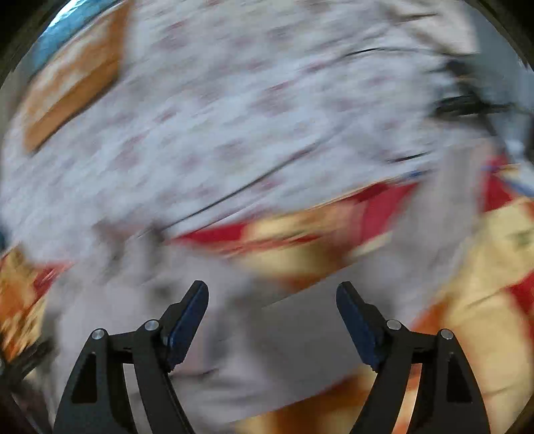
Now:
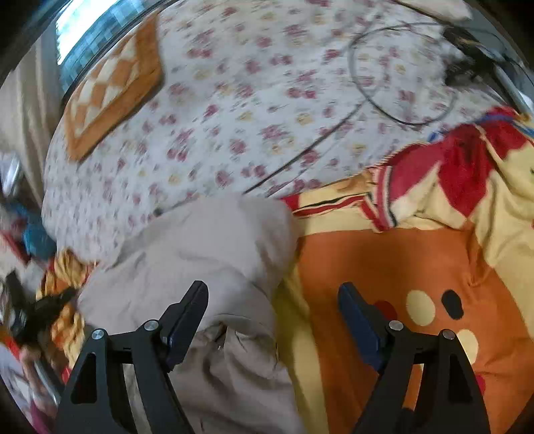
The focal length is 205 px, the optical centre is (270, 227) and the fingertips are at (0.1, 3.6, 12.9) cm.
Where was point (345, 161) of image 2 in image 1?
[308, 190]
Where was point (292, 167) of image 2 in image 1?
[248, 193]
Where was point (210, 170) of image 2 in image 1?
[159, 183]
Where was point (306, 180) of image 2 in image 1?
[262, 208]
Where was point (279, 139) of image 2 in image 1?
[238, 158]
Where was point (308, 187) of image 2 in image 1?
[264, 216]
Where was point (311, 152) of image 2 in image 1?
[271, 178]
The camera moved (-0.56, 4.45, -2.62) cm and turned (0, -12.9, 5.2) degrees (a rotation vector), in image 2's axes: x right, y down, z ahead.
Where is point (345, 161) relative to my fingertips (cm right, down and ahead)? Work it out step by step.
Same point in image 1: (308, 190)
Lens distortion: too large to triangulate
Depth by eye ~ 30.8 cm
Right of the camera ~ 12.2 cm
Down from the camera ~ -10.9 cm
Offset = (right, down, depth) - fingertips = (12.2, -10.9, 30.8) - (0.1, 3.6, 12.9) = (12.1, -14.5, 17.9) cm
Between the fingers? no
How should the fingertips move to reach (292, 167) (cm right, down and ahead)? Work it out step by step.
Same point in image 1: (248, 193)
Lens distortion: small
Without the rotation = (248, 193) rotated by (0, 12.9, -5.2) degrees = (291, 193)
Parallax in y = 193 - 167 = 26 px
Pixels from centre = 193 - 227 = -34 px
Depth = (focal length * move down - pixels from centre * move ahead) / parallax = (205 * 4.45 - (-34) * (-2.62)) / 26 = (912.25 - 89.08) / 26 = 823.17 / 26 = 31.7 cm
Right of the camera ~ 3.5 cm
Down from the camera ~ -9.6 cm
Offset = (right, down, depth) - fingertips = (3.5, -9.6, 31.7) - (0.1, 3.6, 12.9) = (3.4, -13.2, 18.8) cm
Between the fingers? no
